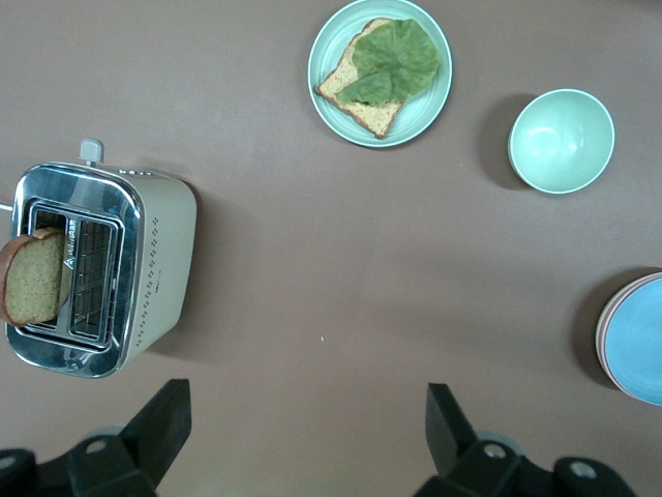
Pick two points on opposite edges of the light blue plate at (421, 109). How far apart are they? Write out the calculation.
True span ≈ 19.9 cm
Edges: (308, 73), (451, 73)
Span in the image = 451 - 308 = 143 px
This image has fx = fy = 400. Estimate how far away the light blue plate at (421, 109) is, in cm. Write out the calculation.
Depth = focal length × true span / span in the image = 400 × 19.9 / 143 = 55.7 cm
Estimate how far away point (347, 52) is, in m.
0.556
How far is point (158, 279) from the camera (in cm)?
51.1
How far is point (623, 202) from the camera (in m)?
0.583
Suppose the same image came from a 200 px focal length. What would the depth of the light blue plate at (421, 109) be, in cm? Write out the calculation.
Depth = focal length × true span / span in the image = 200 × 19.9 / 143 = 27.8 cm
